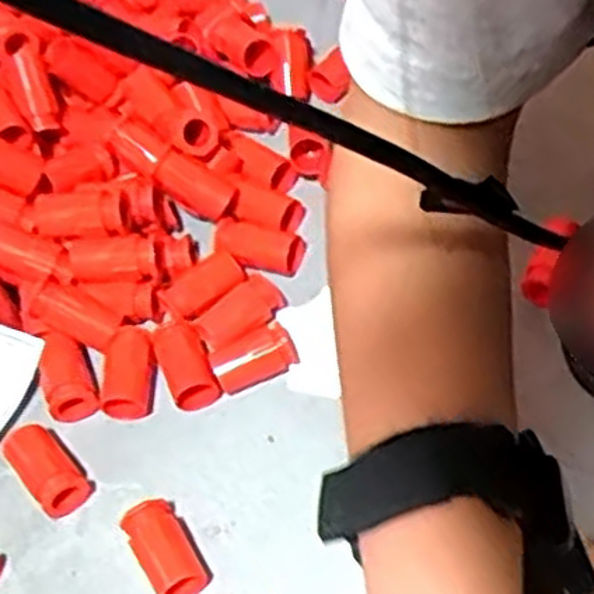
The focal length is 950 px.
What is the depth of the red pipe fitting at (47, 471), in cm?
46.7
